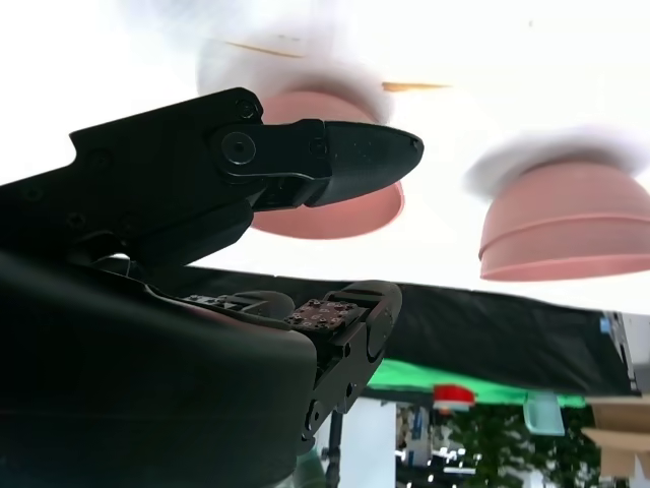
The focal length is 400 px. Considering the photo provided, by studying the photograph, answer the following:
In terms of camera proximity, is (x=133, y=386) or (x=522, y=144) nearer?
(x=133, y=386)

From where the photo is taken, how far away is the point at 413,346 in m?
0.904

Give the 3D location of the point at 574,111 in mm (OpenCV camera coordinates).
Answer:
(152, -83, 244)

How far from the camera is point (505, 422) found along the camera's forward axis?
3.448 metres

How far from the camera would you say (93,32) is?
0.202 metres

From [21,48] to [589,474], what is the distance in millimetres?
4227

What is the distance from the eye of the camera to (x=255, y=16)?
19.2 centimetres

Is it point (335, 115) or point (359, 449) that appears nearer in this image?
point (335, 115)

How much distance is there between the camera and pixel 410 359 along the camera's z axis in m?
0.894

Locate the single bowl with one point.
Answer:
[340, 208]

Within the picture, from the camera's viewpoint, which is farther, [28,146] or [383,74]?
[28,146]

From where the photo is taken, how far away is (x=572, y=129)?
0.852ft

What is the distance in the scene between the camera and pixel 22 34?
0.205 meters

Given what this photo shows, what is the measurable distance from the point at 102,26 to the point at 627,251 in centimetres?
31.2

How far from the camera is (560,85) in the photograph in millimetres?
225

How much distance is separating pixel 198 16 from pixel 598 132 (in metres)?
0.253

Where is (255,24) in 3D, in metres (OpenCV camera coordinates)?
(-0.036, -0.109, 0.196)

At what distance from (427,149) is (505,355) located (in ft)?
2.596
